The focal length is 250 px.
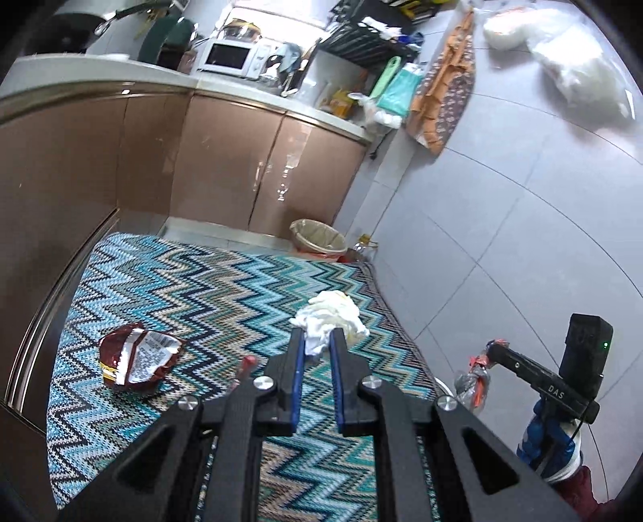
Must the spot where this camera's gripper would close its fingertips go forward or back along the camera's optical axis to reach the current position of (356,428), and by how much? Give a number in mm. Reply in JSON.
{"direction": "back", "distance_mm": 63}

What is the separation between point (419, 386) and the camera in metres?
0.364

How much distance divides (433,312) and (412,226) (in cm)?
38.2

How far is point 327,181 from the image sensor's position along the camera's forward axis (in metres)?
1.216

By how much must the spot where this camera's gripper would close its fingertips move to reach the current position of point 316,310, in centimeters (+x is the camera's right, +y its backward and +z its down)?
(-0.1, -1.4, -1.1)

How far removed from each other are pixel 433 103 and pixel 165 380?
1193 millimetres

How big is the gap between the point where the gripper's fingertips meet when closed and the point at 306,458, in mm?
200

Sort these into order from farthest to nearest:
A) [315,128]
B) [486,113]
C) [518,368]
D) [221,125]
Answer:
[315,128], [221,125], [486,113], [518,368]

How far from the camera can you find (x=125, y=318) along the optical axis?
0.254 m

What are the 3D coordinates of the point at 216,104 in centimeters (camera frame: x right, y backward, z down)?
(-45.2, -84.3, -73.3)

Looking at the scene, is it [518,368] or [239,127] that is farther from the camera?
[239,127]

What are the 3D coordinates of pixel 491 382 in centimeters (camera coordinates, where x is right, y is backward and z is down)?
(51.1, -54.0, 33.3)

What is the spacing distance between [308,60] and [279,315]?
1658 mm

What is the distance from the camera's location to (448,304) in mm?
762

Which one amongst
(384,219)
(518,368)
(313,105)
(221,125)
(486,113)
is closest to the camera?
(518,368)

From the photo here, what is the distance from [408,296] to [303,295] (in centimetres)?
64.6

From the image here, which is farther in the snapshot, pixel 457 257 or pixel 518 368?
pixel 457 257

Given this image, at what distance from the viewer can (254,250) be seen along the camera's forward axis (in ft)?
4.276

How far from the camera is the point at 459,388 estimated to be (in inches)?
7.02

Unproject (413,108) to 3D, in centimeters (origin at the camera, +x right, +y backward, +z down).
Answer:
(38.3, -78.1, -64.8)

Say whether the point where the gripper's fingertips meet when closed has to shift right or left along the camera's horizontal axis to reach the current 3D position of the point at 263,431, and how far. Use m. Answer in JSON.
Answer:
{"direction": "left", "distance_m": 0.018}

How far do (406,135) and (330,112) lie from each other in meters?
0.574

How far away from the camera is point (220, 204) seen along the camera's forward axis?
1.159m

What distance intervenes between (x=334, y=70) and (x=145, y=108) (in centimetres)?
135.8

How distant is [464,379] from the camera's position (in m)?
0.183

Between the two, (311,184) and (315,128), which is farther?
(311,184)

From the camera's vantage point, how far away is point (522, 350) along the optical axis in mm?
474
